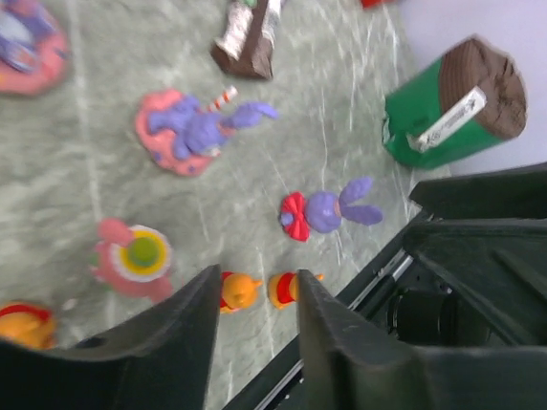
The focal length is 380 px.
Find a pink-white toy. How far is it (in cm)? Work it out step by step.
Position in the image: (134, 253)
Opposite edges: (96, 250), (170, 270)
Span in pixels = √((170 - 96)² + (270 - 250)²) = 77 px
True span ≈ 4.2 cm
Distance = focal length × true span / span in pixels = 380 × 4.2 / 77 = 20.7 cm
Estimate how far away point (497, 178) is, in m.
0.200
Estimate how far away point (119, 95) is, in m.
0.260
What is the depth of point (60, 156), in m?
0.234
